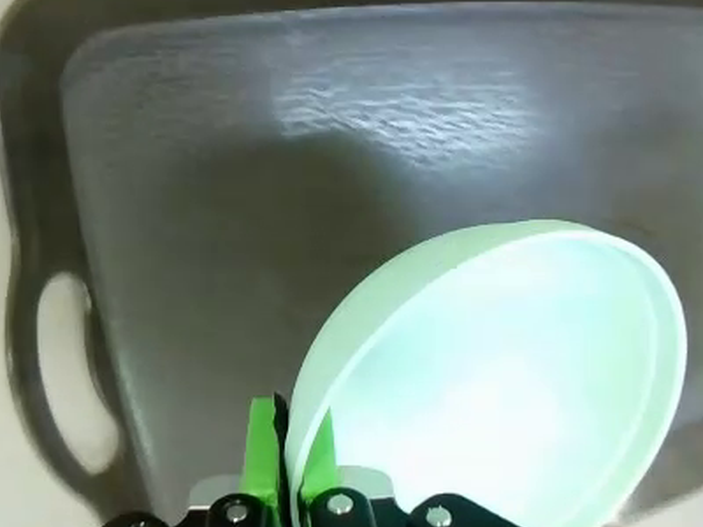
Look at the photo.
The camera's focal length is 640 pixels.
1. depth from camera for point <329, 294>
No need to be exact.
Looks like 10 inches.
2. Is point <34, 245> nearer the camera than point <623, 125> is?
yes
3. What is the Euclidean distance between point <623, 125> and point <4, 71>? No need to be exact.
Best guess: 10 inches.
